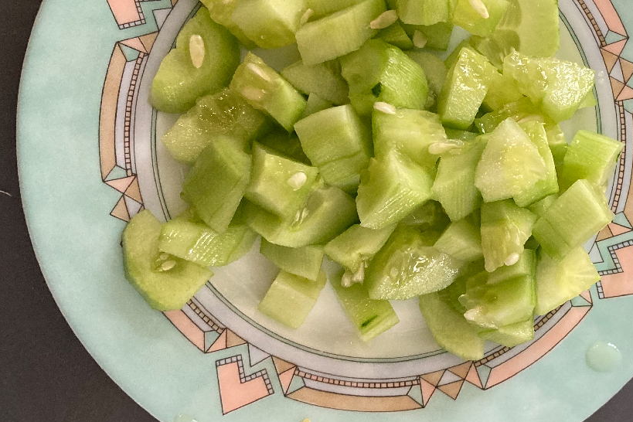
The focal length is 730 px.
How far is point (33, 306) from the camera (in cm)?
23.0
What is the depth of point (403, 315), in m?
0.223
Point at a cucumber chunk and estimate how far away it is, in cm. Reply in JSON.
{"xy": [310, 219], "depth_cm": 20.4}
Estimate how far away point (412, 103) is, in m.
0.203
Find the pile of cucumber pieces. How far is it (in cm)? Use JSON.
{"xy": [378, 150], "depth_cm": 19.9}
